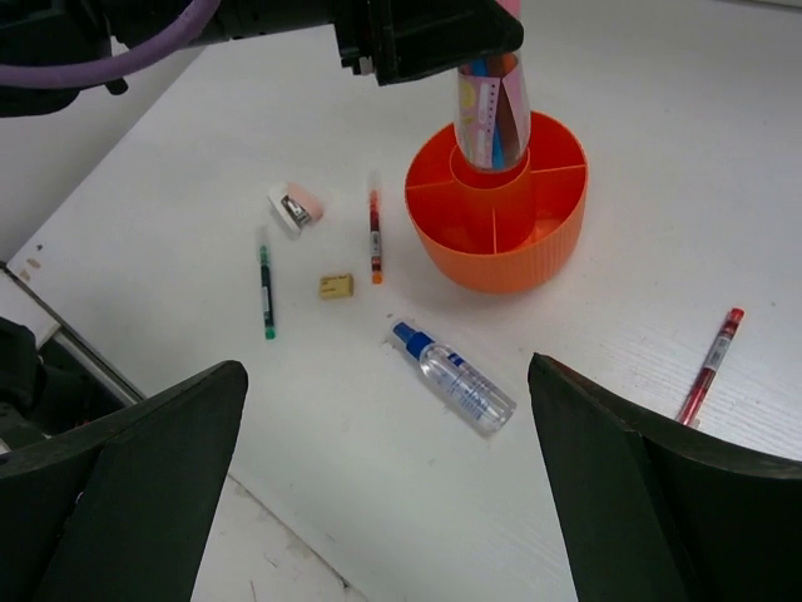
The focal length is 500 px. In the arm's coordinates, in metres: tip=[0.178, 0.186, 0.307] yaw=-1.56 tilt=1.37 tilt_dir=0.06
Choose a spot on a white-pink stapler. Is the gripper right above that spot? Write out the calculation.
White-pink stapler: at (295, 207)
Spot straight below the gripper: (492, 491)
Error right in the picture ≈ -0.185 m
Error up in the picture ≈ 0.298 m
Picture right, in the arm's axes = (cos(yaw), sin(yaw)) = (cos(-1.56), sin(-1.56)) = (0.011, -1.000)
Picture up, in the arm's axes = (-sin(yaw), cos(yaw)) = (1.000, 0.011)
Move = error right × picture right + error up × picture up = -0.185 × (0.011, -1.000) + 0.298 × (1.000, 0.011) = (0.296, 0.188) m
Goal = tip + move = (0.178, 0.186) + (0.296, 0.188) = (0.474, 0.374) m
Distance to move = √(0.296² + 0.188²) = 0.351 m
Lined up (within 0.02 m)? 0.351 ≥ 0.02, so no
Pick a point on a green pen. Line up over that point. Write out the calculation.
Green pen: at (266, 287)
Spot straight below the gripper: (492, 491)
Error right in the picture ≈ -0.219 m
Error up in the picture ≈ 0.212 m
Picture right, in the arm's axes = (cos(yaw), sin(yaw)) = (cos(-1.56), sin(-1.56)) = (0.011, -1.000)
Picture up, in the arm's axes = (-sin(yaw), cos(yaw)) = (1.000, 0.011)
Move = error right × picture right + error up × picture up = -0.219 × (0.011, -1.000) + 0.212 × (1.000, 0.011) = (0.210, 0.221) m
Goal = tip + move = (0.178, 0.186) + (0.210, 0.221) = (0.388, 0.407) m
Distance to move = √(0.210² + 0.221²) = 0.305 m
Lined up to begin with (within 0.02 m)? 0.305 ≥ 0.02, so no
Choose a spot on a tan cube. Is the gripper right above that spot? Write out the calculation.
Tan cube: at (335, 286)
Spot straight below the gripper: (492, 491)
Error right in the picture ≈ -0.138 m
Error up in the picture ≈ 0.199 m
Picture right, in the arm's axes = (cos(yaw), sin(yaw)) = (cos(-1.56), sin(-1.56)) = (0.011, -1.000)
Picture up, in the arm's axes = (-sin(yaw), cos(yaw)) = (1.000, 0.011)
Move = error right × picture right + error up × picture up = -0.138 × (0.011, -1.000) + 0.199 × (1.000, 0.011) = (0.197, 0.140) m
Goal = tip + move = (0.178, 0.186) + (0.197, 0.140) = (0.375, 0.326) m
Distance to move = √(0.197² + 0.140²) = 0.242 m
Lined up (within 0.02 m)? 0.242 ≥ 0.02, so no
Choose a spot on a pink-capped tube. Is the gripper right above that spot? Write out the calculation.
Pink-capped tube: at (488, 112)
Spot straight below the gripper: (492, 491)
Error right in the picture ≈ 0.037 m
Error up in the picture ≈ 0.193 m
Picture right, in the arm's axes = (cos(yaw), sin(yaw)) = (cos(-1.56), sin(-1.56)) = (0.011, -1.000)
Picture up, in the arm's axes = (-sin(yaw), cos(yaw)) = (1.000, 0.011)
Move = error right × picture right + error up × picture up = 0.037 × (0.011, -1.000) + 0.193 × (1.000, 0.011) = (0.193, -0.035) m
Goal = tip + move = (0.178, 0.186) + (0.193, -0.035) = (0.371, 0.151) m
Distance to move = √(0.193² + (-0.035)²) = 0.196 m
Lined up (within 0.02 m)? 0.196 ≥ 0.02, so no
